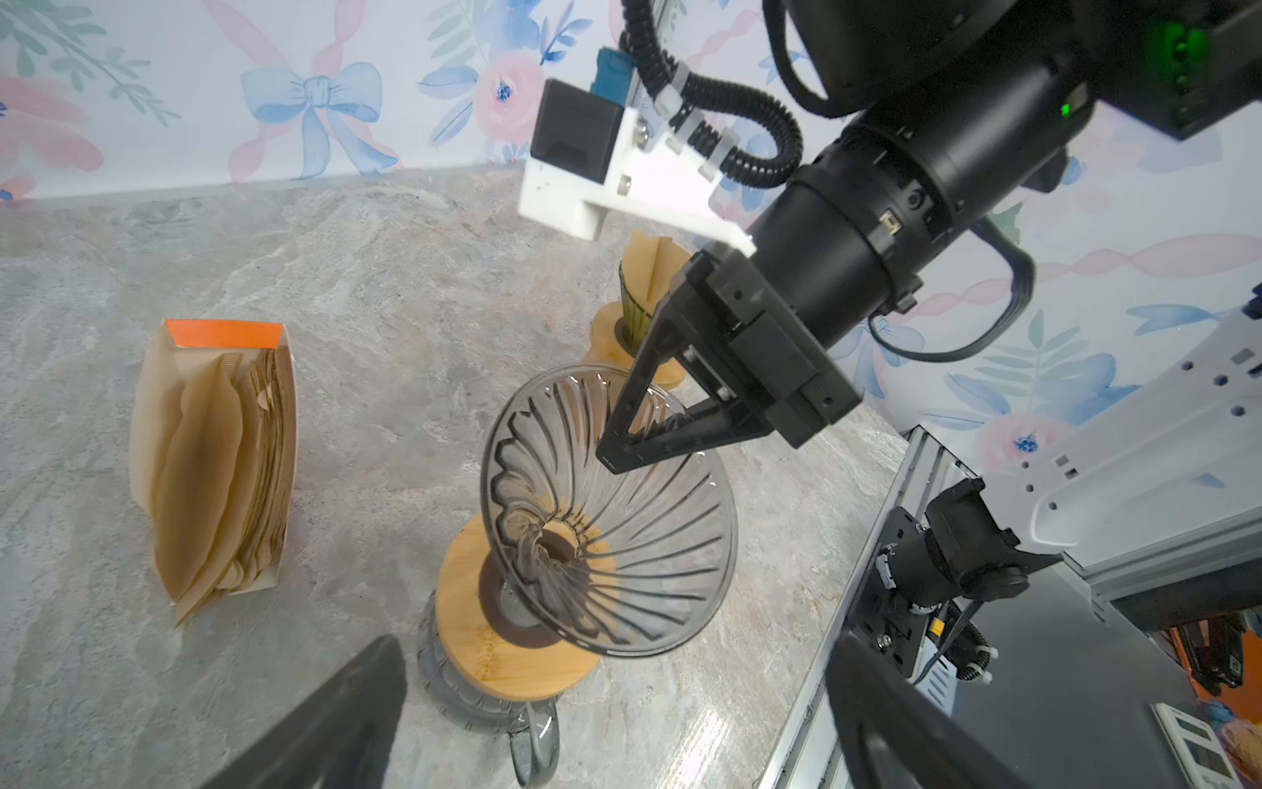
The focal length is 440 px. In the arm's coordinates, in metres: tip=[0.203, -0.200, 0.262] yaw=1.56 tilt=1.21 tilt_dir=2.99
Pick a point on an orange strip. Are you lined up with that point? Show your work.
Orange strip: at (190, 333)
Spot straight below the gripper: (475, 767)
Offset right in the picture ≈ -0.204 m
Offset up in the picture ≈ 0.171 m
Picture right, in the arm's axes = (cos(yaw), sin(yaw)) = (cos(1.56), sin(1.56)) = (0.011, 1.000)
Picture up, in the arm's axes = (-sin(yaw), cos(yaw)) = (-1.000, 0.011)
Move = offset right * picture right + offset up * picture up = -0.204 * (0.011, 1.000) + 0.171 * (-1.000, 0.011) = (-0.173, -0.202) m
New position = tip + move = (0.203, -0.200) + (-0.173, -0.202) = (0.030, -0.402) m
Distance to move = sqrt((-0.173)^2 + (-0.202)^2) = 0.266 m
Lined up (within 0.02 m)? 0.266 >= 0.02, so no
